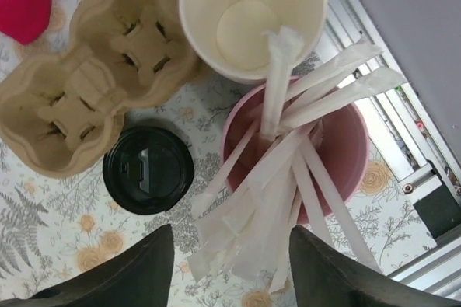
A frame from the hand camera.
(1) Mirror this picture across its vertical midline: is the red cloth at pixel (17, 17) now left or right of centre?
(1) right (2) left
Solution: 1
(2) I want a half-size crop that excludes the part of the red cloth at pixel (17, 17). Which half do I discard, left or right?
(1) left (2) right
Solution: 1
